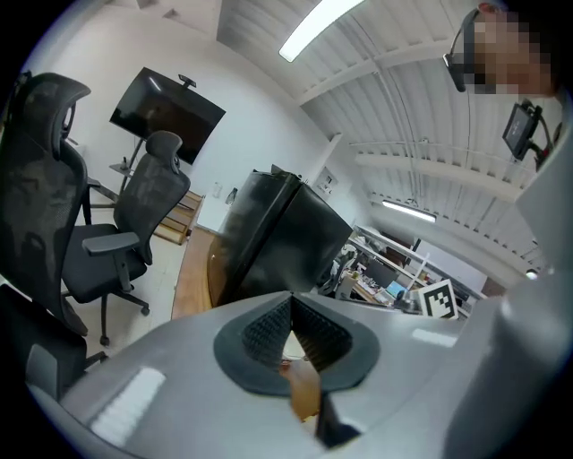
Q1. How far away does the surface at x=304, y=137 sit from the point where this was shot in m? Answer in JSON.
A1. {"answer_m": 1.99}

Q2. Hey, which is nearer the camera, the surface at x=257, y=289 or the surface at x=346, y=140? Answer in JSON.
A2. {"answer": "surface at x=257, y=289"}

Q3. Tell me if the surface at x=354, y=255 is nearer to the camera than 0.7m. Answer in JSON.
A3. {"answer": false}

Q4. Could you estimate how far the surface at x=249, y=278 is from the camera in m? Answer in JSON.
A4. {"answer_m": 0.36}

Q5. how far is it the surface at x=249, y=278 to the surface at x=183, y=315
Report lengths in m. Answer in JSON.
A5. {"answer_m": 0.22}

